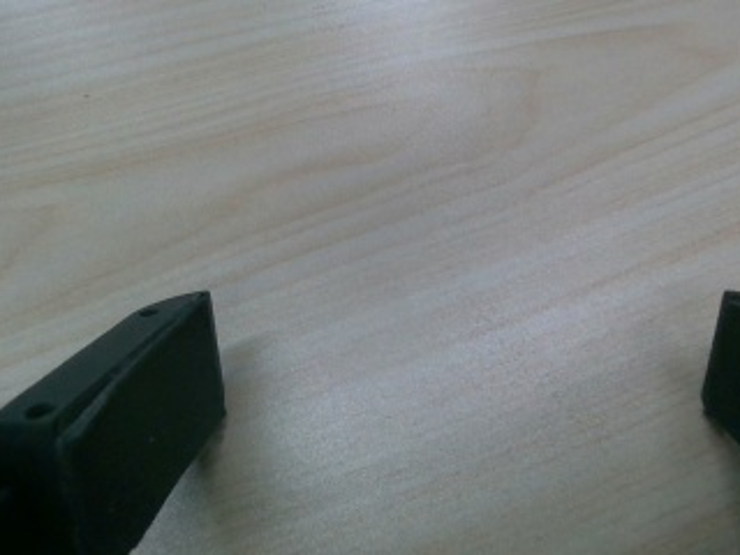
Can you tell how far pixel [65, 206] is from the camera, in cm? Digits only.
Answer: 12.9
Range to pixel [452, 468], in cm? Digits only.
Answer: 9.6
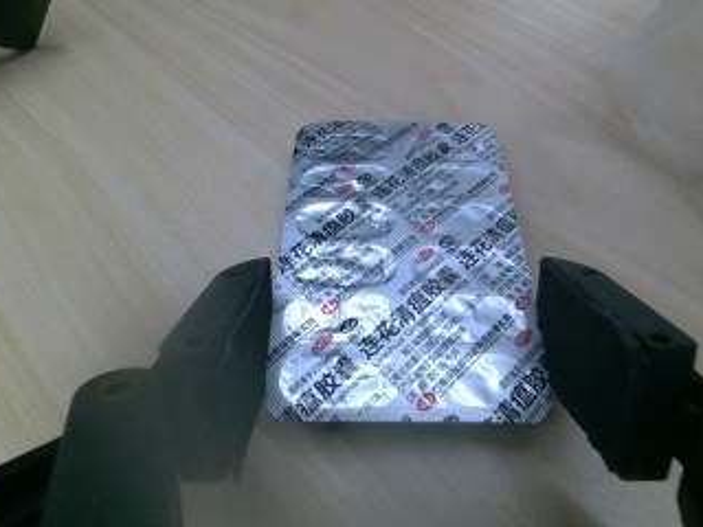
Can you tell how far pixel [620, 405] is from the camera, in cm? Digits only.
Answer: 6.8
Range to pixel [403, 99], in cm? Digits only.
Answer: 15.7
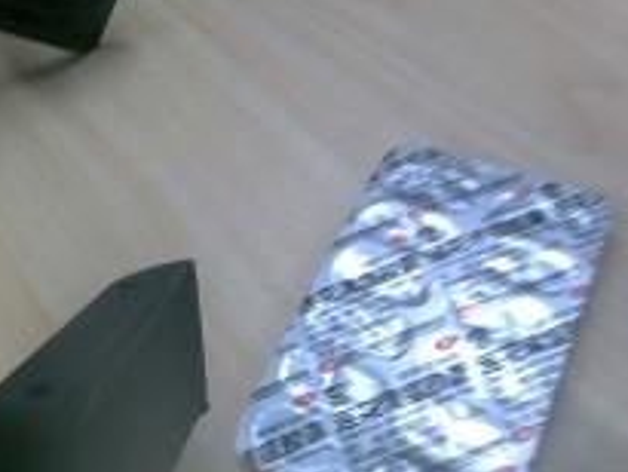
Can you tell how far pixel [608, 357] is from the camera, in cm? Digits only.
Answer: 13.7
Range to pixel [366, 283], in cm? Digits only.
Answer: 15.0
